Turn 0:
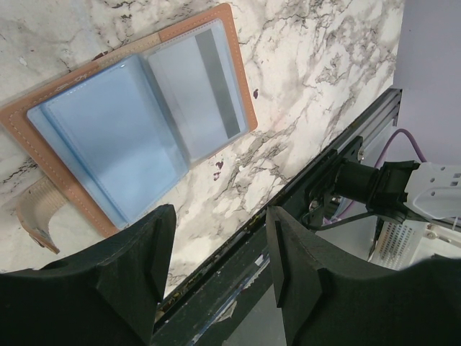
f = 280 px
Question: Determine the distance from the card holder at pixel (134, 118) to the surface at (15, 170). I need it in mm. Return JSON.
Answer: {"estimate_mm": 70}

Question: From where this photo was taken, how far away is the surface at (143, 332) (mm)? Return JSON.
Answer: {"estimate_mm": 99}

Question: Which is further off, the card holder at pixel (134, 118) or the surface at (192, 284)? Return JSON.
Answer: {"estimate": "surface at (192, 284)"}

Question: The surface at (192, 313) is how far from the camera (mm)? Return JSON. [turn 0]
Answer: {"estimate_mm": 309}

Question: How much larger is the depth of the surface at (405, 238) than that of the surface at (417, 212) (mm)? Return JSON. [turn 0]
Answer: {"estimate_mm": 481}

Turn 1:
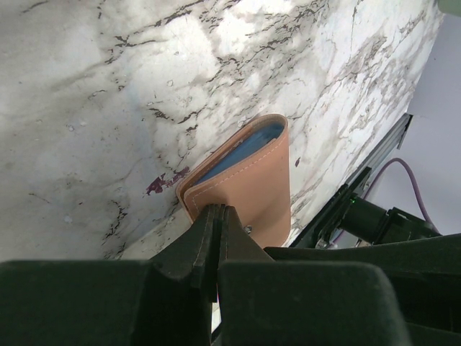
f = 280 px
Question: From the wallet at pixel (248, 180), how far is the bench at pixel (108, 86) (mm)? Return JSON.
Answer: {"estimate_mm": 82}

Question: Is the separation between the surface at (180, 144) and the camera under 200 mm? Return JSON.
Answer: {"estimate": true}

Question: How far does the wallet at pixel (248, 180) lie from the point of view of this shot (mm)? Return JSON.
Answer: {"estimate_mm": 150}

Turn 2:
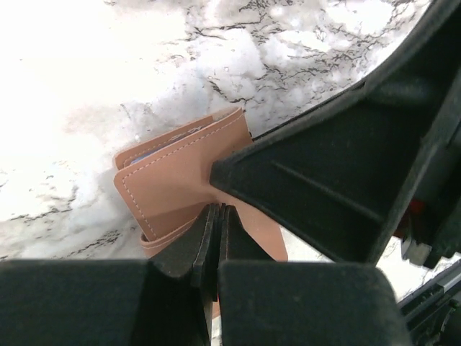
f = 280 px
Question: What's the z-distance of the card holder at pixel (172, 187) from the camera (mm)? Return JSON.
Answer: {"estimate_mm": 138}

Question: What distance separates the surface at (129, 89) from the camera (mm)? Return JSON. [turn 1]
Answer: {"estimate_mm": 101}

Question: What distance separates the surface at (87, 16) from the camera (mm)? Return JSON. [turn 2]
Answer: {"estimate_mm": 124}

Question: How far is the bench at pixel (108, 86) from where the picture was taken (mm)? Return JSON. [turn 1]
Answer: {"estimate_mm": 94}

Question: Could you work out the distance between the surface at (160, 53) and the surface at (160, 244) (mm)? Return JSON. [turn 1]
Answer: {"estimate_mm": 97}

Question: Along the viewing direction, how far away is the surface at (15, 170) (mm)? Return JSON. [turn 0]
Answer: {"estimate_mm": 151}

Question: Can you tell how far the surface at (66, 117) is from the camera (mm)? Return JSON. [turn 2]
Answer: {"estimate_mm": 126}

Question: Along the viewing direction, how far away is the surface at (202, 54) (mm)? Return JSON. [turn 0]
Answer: {"estimate_mm": 195}

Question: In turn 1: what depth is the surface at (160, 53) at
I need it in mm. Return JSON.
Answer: {"estimate_mm": 104}

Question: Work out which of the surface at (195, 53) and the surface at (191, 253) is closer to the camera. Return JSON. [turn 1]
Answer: {"estimate": "surface at (191, 253)"}

